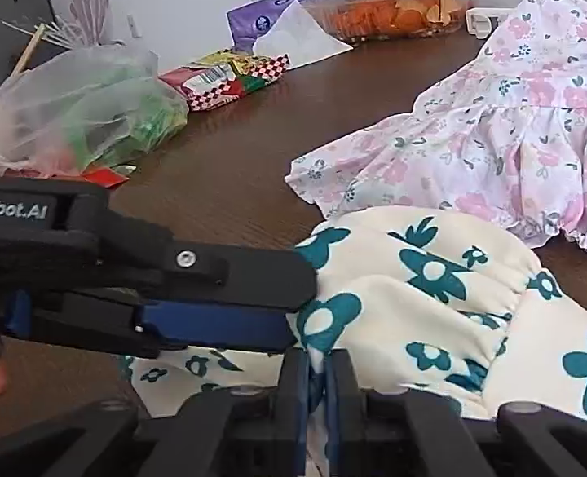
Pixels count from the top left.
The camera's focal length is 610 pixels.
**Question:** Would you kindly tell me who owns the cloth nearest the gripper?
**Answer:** Sorry, the photo can't show that.

**Question:** Does pixel (x=33, y=132) sit beyond the 90 cm mark from the camera? (Y/N)
**Answer:** N.

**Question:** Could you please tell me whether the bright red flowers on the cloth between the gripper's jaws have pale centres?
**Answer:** The flowers on that cloth are actually dark teal-green rather than red, and several do have pale centres.

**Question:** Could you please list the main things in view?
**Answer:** A gripper, two floral cloth items, plastic bags, colourful packets and a brown surface.

**Question:** Report the depth value at pixel (x=274, y=8). Report lengths in cm.
**Answer:** 84.0 cm.

